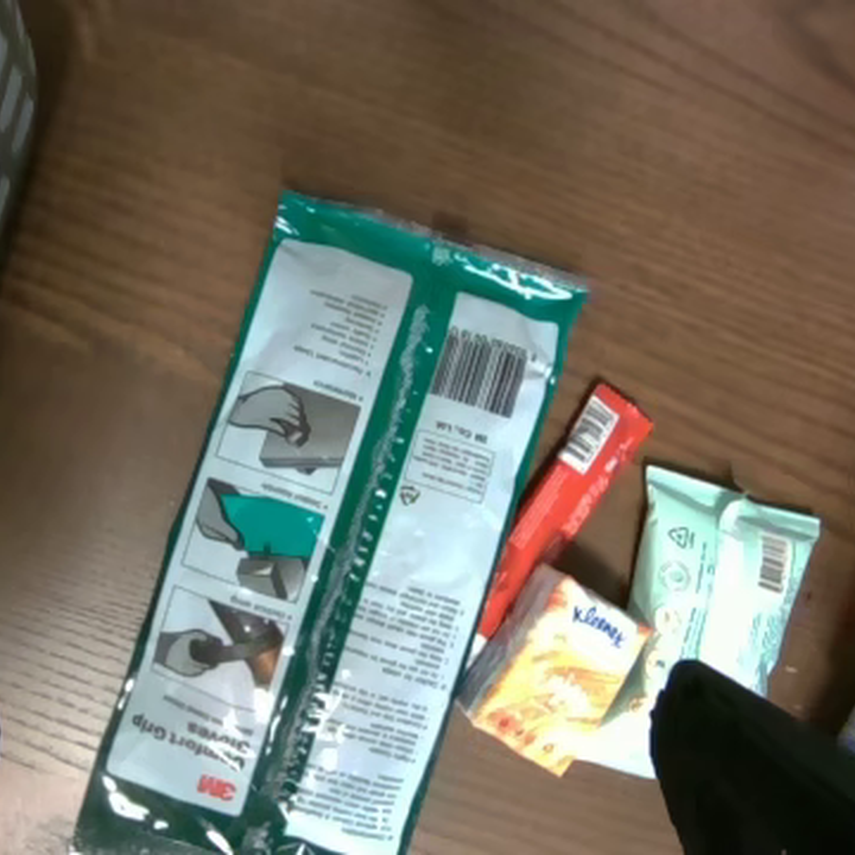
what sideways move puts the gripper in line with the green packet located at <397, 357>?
Close to 0.032 m to the right.

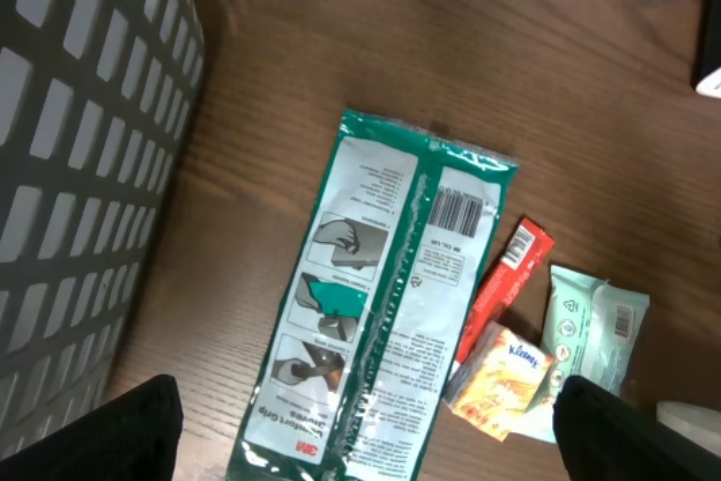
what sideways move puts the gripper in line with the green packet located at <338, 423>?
Close to 0.020 m to the left.

